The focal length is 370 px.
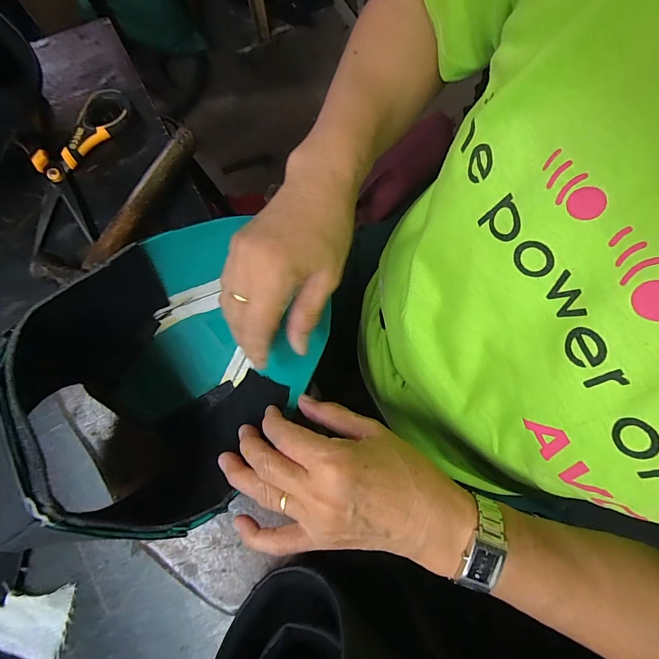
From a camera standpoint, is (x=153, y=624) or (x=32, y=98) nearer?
(x=153, y=624)

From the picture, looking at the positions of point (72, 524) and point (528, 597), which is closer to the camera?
point (72, 524)

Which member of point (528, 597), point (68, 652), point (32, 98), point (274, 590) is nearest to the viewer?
point (528, 597)

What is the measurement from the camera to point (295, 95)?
1.288m

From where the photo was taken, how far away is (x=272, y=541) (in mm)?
227

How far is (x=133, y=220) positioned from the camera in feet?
1.110

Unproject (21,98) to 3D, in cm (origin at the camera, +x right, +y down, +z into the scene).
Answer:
(-26.7, -20.0, 33.9)

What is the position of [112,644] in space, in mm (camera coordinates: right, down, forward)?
(-162, 237, 275)

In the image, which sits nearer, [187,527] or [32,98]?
[187,527]

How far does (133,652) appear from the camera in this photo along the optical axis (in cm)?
27.3

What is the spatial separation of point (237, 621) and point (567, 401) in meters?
0.245

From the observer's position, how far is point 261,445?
0.803 feet

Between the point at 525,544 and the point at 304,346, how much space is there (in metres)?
0.192

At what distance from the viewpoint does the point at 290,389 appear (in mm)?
295

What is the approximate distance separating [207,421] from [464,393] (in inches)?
7.81

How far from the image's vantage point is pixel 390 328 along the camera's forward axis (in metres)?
0.315

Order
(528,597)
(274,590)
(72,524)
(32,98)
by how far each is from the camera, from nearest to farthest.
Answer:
(72,524)
(528,597)
(274,590)
(32,98)

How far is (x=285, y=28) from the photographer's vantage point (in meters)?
1.399

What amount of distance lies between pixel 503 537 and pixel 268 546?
0.145 metres

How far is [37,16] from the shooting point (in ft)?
4.092

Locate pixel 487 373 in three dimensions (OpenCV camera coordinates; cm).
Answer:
(10.5, 2.9, 23.7)

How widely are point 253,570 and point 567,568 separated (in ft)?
0.696

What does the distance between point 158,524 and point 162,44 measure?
152.5 centimetres
